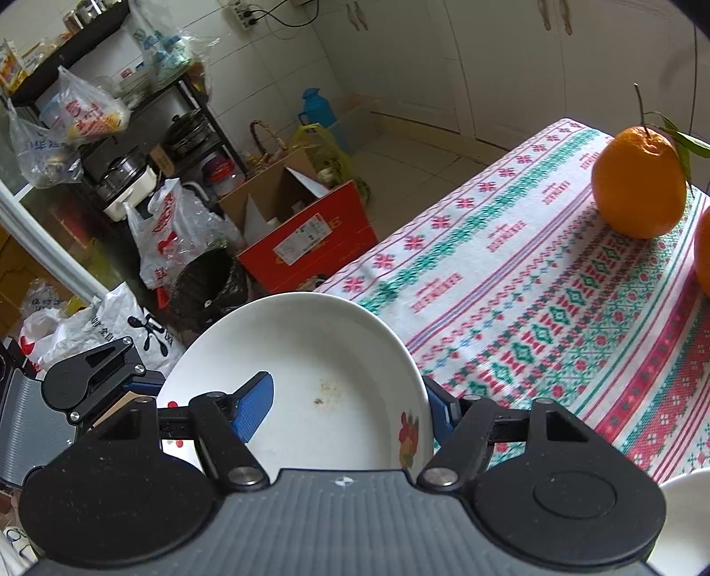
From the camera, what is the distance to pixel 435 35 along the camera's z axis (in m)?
0.793

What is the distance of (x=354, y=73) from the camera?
4.318 ft

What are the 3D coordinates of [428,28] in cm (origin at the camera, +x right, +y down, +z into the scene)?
(27.8, -91.8, 78.5)

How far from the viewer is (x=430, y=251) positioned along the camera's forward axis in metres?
0.232

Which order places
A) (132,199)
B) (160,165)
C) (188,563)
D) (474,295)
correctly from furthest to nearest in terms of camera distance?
(160,165)
(132,199)
(474,295)
(188,563)

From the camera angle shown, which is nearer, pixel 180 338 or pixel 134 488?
pixel 134 488

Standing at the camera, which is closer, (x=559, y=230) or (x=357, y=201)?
(x=559, y=230)

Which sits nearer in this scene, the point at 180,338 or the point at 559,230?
the point at 559,230

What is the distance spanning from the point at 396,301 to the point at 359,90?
1594mm

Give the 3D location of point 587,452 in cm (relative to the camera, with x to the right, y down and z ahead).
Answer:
(5.5, 3.4, 5.5)

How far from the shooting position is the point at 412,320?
8.11 inches

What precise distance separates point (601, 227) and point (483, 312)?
0.124 metres

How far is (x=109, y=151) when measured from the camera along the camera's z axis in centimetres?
108.5

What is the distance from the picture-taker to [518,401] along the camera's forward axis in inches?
6.02

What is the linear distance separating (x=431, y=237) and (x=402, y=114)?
134.9cm

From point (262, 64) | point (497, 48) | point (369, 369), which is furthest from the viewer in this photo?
point (262, 64)

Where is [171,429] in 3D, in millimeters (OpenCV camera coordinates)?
(-54, 39, 87)

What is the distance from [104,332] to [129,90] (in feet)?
2.917

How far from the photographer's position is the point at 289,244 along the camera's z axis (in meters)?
0.729

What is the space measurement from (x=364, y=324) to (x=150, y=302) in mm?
1208

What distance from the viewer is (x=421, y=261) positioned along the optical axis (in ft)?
0.749

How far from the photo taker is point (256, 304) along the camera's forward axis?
0.186m

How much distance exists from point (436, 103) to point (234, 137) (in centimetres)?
94.0
